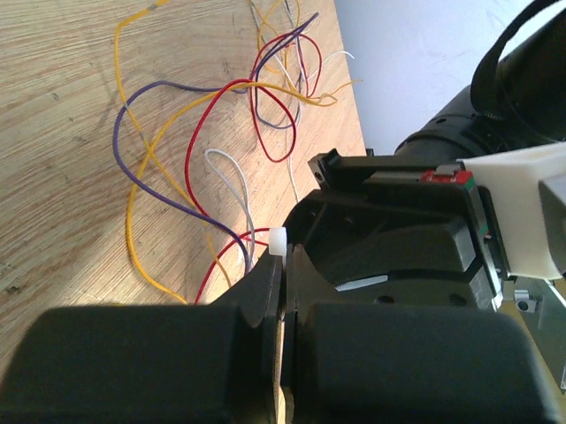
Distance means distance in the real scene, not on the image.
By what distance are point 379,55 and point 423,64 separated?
87 mm

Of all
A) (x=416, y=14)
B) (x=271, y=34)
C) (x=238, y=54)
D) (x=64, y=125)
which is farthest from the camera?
(x=416, y=14)

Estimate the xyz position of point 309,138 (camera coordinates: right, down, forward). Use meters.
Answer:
(0.030, -0.087, 0.403)

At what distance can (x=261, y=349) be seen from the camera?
48 mm

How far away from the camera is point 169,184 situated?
0.596ft

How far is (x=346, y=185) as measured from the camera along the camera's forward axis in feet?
0.636

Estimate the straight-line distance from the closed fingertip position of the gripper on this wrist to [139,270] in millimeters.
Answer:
61

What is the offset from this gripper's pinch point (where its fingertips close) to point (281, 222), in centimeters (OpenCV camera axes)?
(0.5, -1.0, 16.3)

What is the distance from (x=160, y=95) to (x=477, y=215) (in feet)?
0.526

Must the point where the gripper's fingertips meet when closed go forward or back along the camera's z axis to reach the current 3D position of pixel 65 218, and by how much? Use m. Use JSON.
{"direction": "back", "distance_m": 0.021}

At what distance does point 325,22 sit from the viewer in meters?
0.520

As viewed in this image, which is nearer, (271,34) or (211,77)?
(211,77)

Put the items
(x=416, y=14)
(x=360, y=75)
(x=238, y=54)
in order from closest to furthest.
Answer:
1. (x=238, y=54)
2. (x=416, y=14)
3. (x=360, y=75)

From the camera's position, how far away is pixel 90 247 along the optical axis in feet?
0.448

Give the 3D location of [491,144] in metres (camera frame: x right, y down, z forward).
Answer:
(0.106, -0.035, 0.175)

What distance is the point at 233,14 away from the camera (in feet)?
0.853

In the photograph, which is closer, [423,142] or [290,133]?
[423,142]

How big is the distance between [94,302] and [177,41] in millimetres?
148

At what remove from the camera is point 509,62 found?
169 millimetres

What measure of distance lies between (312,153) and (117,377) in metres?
0.391

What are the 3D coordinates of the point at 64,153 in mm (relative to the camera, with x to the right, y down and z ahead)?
(-83, -23, 130)

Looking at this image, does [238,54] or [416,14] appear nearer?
[238,54]

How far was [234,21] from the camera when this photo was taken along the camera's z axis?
26.2cm

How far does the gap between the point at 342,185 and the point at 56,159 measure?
0.136 meters

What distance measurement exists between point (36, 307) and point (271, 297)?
8.7cm

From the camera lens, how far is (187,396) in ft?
0.095

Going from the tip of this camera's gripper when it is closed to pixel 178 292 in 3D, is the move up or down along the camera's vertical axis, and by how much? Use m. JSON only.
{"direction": "down", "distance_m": 0.024}
